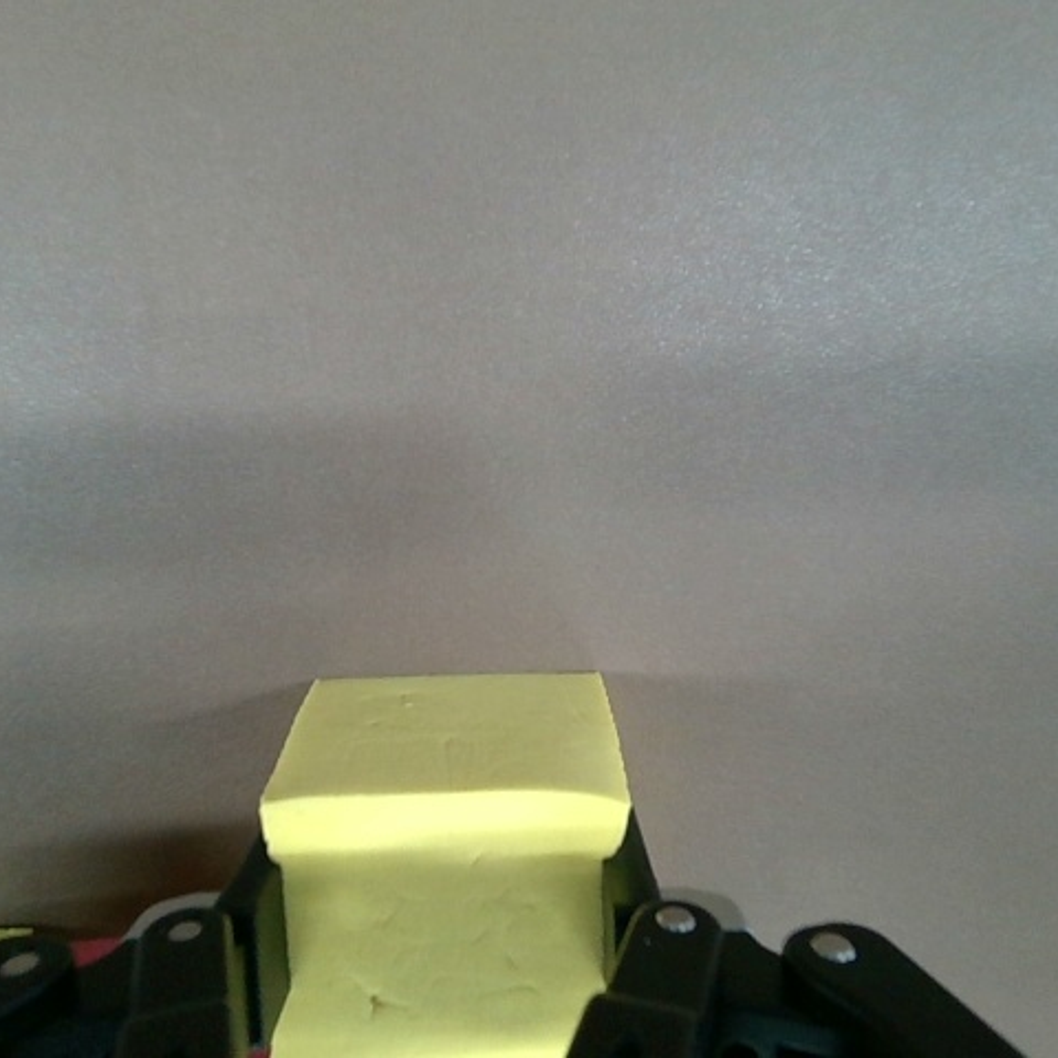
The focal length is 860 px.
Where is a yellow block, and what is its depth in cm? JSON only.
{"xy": [446, 814], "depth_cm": 12.9}
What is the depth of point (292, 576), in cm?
18.3
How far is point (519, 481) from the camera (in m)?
0.181
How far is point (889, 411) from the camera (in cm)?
18.2
